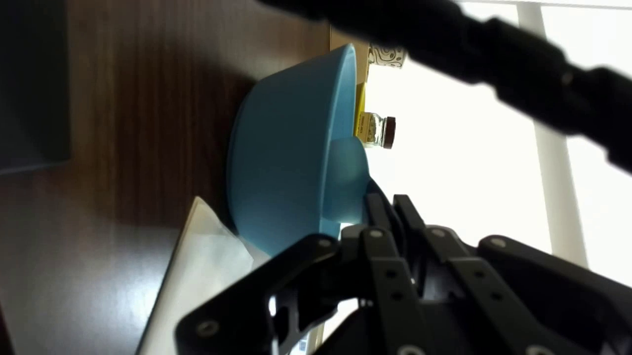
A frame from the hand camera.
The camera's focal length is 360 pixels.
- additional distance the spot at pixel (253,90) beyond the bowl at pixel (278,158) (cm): 4
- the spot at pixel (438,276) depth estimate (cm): 11
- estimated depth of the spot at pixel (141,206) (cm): 15
